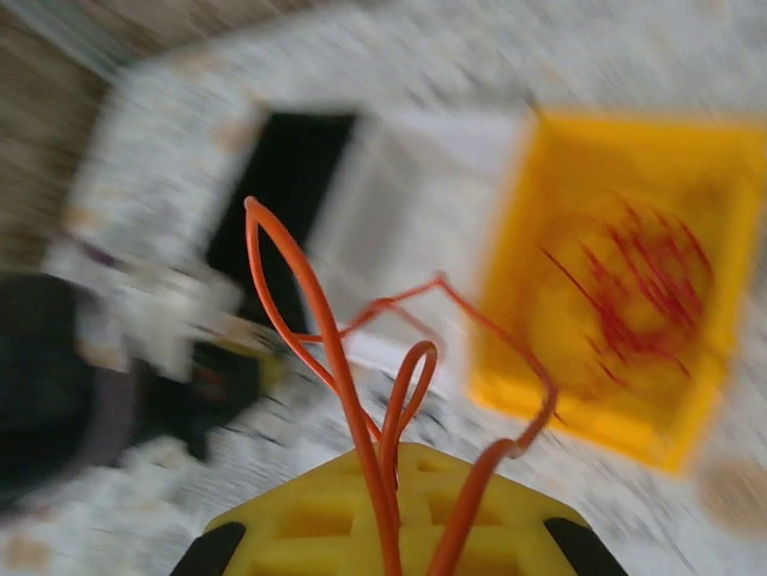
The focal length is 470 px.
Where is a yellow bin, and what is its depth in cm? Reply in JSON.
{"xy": [693, 171], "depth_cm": 26.3}
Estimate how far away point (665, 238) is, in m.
0.292
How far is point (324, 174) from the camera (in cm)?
45.2
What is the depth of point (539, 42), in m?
0.395
